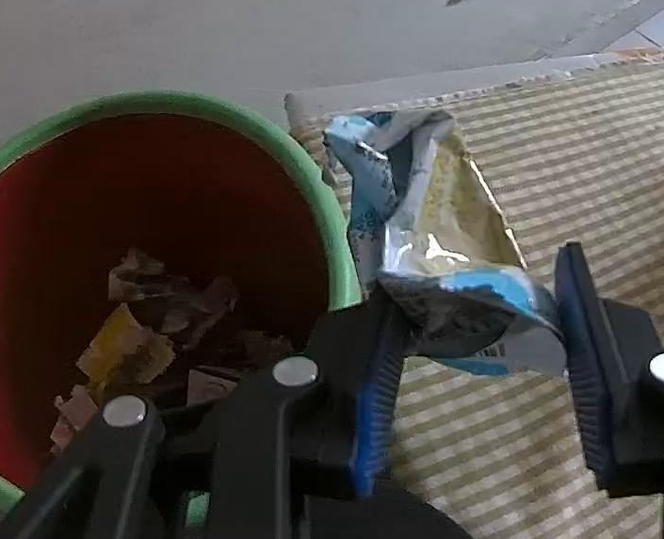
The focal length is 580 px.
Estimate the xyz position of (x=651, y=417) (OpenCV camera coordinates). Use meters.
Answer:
(0.042, 0.023, 0.071)

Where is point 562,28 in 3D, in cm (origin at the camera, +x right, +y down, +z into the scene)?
(40.5, -42.4, 90.7)

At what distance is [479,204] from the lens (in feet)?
0.377

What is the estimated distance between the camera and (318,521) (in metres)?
0.180

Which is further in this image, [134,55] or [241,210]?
[134,55]

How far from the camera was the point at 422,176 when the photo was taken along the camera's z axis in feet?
0.375

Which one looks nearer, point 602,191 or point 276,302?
point 602,191

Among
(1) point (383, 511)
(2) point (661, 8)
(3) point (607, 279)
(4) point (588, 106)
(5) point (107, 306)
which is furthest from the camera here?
(2) point (661, 8)

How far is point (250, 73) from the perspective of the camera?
54.9 centimetres

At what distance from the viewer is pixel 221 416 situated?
84 mm

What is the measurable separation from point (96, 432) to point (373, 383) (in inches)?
1.70

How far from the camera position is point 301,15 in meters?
0.529

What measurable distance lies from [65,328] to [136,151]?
15.2 cm

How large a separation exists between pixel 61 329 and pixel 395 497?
0.302 m

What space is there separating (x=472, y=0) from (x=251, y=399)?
2.377 feet

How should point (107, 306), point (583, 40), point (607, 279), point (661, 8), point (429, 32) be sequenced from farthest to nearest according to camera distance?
point (661, 8), point (583, 40), point (429, 32), point (107, 306), point (607, 279)

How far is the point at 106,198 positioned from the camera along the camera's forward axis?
1.223 ft

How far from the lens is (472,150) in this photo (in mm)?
342

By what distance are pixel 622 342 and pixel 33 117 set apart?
0.471m

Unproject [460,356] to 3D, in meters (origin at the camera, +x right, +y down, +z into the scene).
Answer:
(0.024, 0.018, 0.113)

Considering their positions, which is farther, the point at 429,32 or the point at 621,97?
the point at 429,32

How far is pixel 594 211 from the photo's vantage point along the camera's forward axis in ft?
1.047

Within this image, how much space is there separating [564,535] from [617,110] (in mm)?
289
